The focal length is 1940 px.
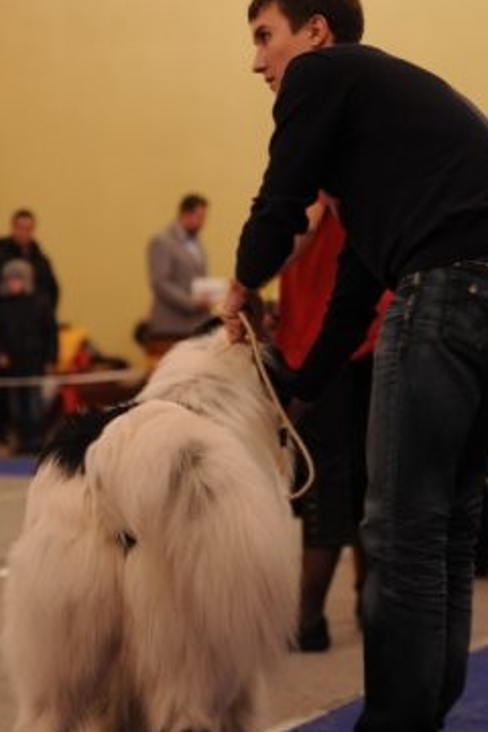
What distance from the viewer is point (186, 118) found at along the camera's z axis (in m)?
19.7

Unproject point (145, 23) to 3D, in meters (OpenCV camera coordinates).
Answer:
(-1.00, -3.49, 19.82)

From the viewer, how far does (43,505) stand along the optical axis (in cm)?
368

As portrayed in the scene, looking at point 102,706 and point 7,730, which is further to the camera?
point 7,730

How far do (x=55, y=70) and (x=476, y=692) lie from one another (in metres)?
15.6

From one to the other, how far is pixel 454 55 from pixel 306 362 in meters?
14.9

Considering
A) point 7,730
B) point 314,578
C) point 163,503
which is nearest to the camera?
point 163,503

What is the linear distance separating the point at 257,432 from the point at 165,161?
1604cm

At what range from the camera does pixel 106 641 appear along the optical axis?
3.59m

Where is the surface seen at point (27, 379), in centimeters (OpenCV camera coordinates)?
(-186, 11, 1663)

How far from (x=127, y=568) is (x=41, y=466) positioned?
337mm

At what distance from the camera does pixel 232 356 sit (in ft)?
13.0

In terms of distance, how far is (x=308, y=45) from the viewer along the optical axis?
4.00 meters

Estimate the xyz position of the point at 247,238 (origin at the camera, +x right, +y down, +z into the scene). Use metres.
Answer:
(0.01, -0.25, 3.82)

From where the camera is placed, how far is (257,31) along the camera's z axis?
13.3ft

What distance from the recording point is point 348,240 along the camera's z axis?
157 inches

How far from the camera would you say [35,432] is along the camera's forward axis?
54.8ft

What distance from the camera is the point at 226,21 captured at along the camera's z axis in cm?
1949

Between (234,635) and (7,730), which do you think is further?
(7,730)

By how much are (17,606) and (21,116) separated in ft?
55.7

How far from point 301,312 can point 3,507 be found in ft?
18.5

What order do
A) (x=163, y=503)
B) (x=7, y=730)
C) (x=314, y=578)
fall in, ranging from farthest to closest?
1. (x=314, y=578)
2. (x=7, y=730)
3. (x=163, y=503)

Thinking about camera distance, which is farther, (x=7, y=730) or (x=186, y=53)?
(x=186, y=53)
